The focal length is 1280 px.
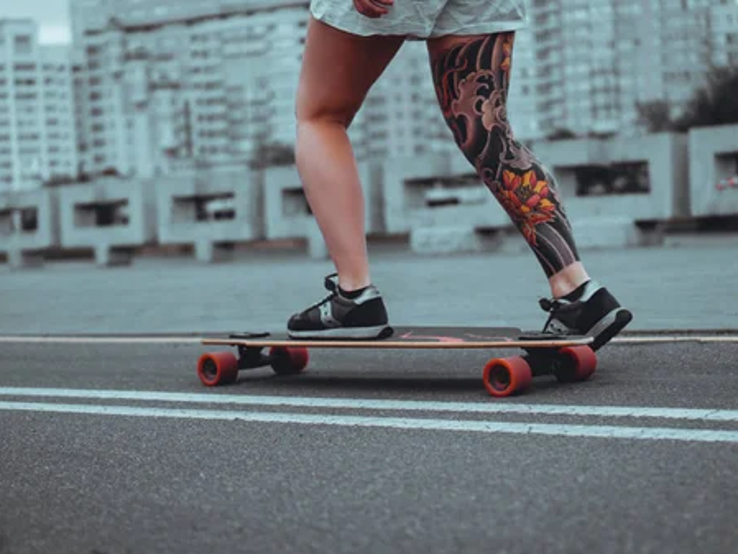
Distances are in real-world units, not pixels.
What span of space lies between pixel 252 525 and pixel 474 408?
1.25 metres

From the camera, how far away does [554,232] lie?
397 centimetres

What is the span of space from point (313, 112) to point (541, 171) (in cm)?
78

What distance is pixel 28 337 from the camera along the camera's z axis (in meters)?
6.46

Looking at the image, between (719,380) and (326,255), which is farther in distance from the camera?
(326,255)

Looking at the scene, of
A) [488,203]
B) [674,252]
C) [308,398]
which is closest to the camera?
[308,398]

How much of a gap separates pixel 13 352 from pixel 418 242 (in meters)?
11.1

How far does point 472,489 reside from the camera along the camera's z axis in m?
2.43

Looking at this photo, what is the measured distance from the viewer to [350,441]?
9.96 ft

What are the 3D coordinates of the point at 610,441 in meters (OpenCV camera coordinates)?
(0.53, 0.36, 2.80)

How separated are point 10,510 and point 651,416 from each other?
150cm

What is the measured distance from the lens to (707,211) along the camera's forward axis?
14.4m

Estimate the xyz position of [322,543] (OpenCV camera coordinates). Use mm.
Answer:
(-77, 445, 2130)

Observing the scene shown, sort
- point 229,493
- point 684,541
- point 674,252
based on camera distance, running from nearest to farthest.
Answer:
point 684,541 → point 229,493 → point 674,252

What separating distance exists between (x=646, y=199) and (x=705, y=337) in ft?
34.9

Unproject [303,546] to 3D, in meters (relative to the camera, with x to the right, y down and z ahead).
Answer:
(-0.11, 0.45, 2.12)

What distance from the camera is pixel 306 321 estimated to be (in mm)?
4250

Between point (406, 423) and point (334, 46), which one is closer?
point (406, 423)

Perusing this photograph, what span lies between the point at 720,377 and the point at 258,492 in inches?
66.6

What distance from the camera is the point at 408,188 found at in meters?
17.0

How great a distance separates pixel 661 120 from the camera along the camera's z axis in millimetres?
71754

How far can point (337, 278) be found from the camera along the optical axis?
4233mm
